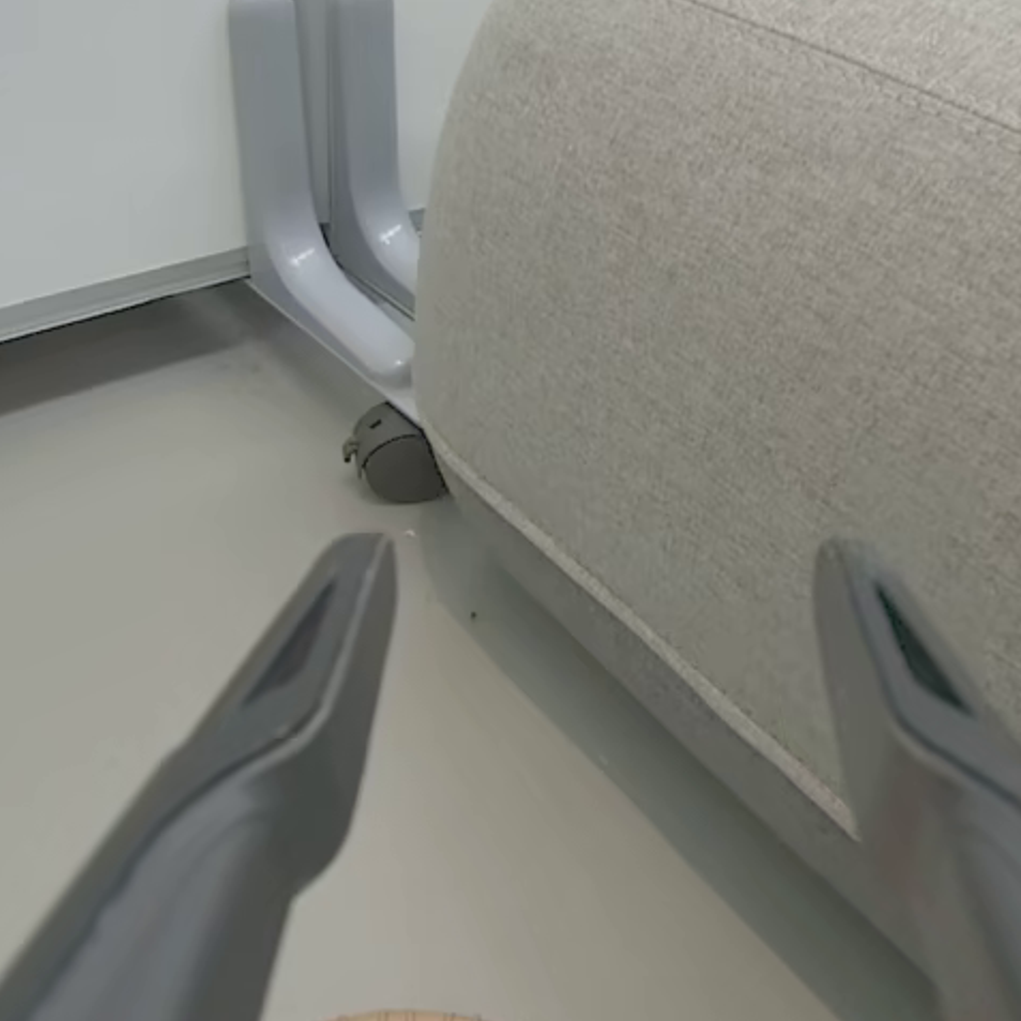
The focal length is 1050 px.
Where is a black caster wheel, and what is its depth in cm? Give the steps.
Pixel: (386, 450)
Edge pixels: (357, 421), (433, 497)
Size in the image = sqrt((433 - 357)**2 + (497 - 421)**2) = 107 px
Actual size ~ 6.2 cm
Depth = focal length * actual size / size in the image = 1050 * 6.2 / 107 = 60.8 cm
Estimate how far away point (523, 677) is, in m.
0.532
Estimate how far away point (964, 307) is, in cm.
26.9
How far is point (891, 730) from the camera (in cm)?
8.1
